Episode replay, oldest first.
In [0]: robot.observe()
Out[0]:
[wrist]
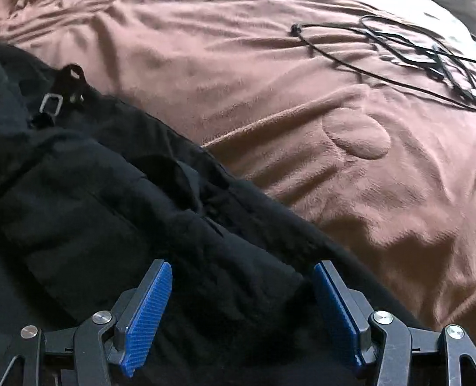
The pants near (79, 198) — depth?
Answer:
5.5 inches
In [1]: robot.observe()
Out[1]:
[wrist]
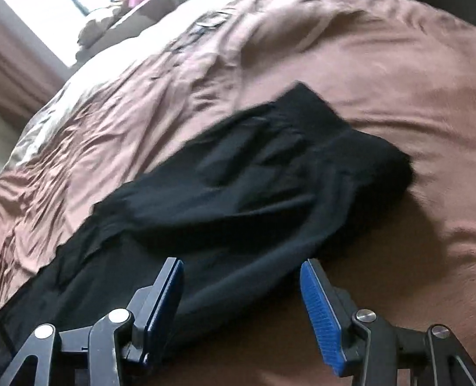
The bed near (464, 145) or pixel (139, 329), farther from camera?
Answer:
The bed near (464, 145)
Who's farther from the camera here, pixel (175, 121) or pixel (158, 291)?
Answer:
Pixel (175, 121)
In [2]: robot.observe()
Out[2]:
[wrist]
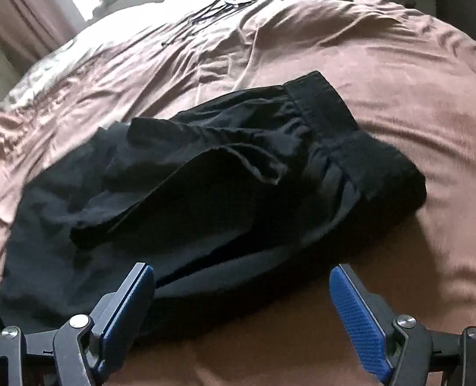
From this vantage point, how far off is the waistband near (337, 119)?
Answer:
8.2 inches
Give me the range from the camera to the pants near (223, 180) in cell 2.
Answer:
7.8 inches
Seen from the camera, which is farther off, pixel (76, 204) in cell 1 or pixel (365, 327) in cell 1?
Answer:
Pixel (76, 204) in cell 1
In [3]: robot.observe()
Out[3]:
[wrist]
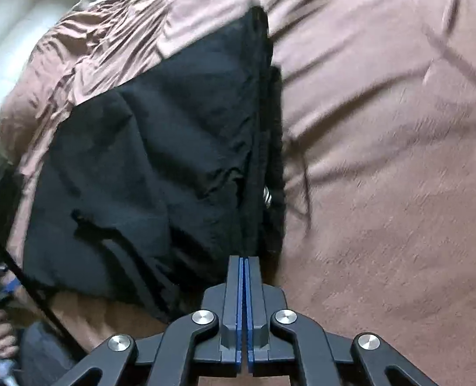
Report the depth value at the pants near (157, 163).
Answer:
8.6 inches
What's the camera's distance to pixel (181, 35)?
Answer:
15.2 inches
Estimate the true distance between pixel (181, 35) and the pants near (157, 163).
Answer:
11.1 inches
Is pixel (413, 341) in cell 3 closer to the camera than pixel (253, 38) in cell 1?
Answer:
Yes
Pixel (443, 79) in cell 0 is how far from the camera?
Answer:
10.2 inches
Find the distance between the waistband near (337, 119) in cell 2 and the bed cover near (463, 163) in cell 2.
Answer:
4.7 inches
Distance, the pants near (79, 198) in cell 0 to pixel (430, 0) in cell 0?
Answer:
45.7 inches
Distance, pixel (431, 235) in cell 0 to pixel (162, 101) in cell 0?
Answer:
8.3 inches
